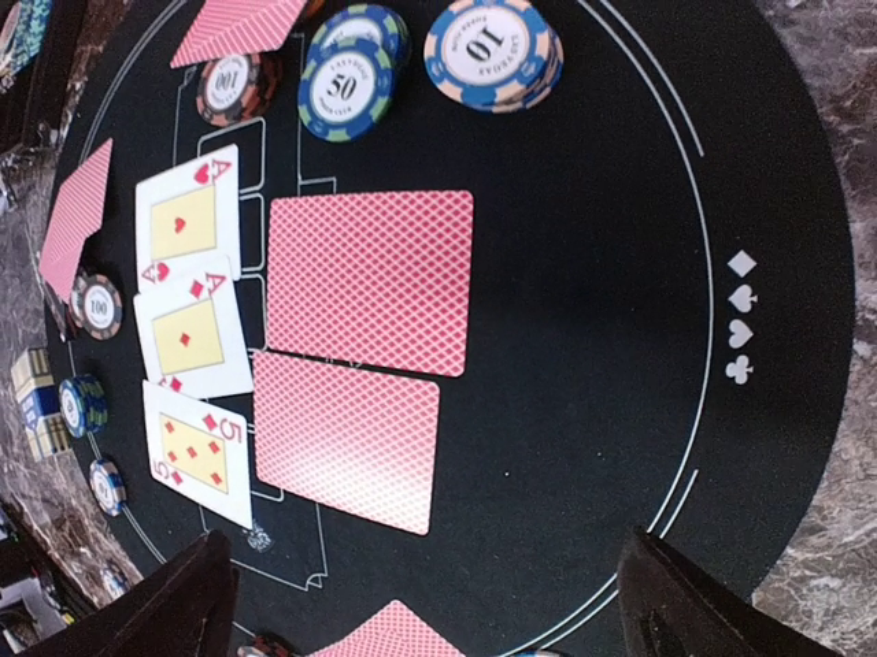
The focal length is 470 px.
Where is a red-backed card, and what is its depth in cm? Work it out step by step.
Position in the image: (366, 267)
Endpoints: (364, 362), (372, 194)
Apparent size = sqrt((372 - 364)^2 + (362 - 194)^2) = 168 px
Physical size ≈ 6.3 cm
Distance = focal length * physical size / apparent size = 470 * 6.3 / 168 = 17.6 cm
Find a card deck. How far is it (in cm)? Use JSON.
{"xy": [199, 451], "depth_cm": 22.3}
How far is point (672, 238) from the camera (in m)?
0.128
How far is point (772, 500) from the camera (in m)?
0.120
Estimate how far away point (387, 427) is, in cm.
17.4
